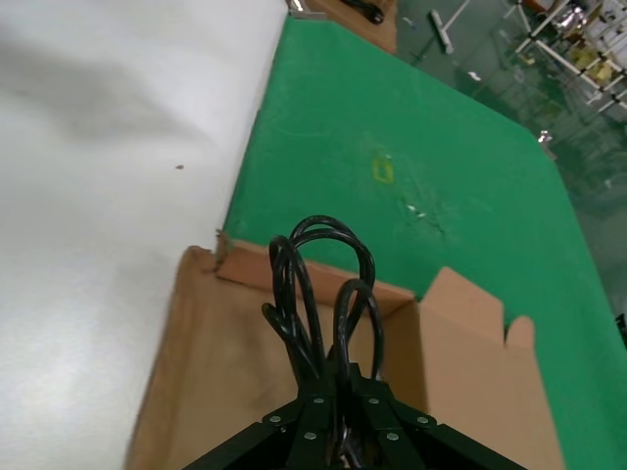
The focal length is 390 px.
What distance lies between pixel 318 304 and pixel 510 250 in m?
0.342

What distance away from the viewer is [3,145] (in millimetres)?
312

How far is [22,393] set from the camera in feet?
0.794

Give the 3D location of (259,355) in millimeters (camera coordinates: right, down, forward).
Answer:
(-46, 97, 313)

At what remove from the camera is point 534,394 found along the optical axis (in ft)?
1.415

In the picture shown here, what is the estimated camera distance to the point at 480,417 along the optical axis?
36.6cm

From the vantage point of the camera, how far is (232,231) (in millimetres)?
361

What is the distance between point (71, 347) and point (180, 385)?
8.1 cm

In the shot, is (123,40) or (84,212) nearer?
(84,212)

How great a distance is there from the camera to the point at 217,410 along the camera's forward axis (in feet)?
0.919

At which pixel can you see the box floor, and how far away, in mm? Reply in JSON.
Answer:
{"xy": [210, 381], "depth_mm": 287}

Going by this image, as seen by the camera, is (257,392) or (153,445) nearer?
(153,445)

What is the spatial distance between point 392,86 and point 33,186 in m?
0.516

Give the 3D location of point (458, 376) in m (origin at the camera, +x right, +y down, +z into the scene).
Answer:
(0.134, 0.130, 0.358)

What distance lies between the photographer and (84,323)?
10.87 inches

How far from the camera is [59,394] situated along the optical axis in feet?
0.820

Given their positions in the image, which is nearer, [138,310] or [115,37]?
[138,310]

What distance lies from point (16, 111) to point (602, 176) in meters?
3.677

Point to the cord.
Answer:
(314, 283)
